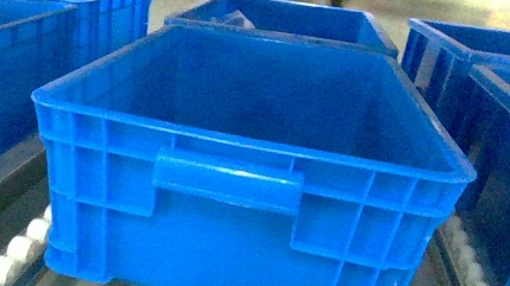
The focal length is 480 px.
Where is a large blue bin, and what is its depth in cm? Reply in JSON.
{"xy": [352, 27], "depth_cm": 104.9}
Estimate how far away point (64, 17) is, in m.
0.736
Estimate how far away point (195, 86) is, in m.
0.732
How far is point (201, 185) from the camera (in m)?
0.343
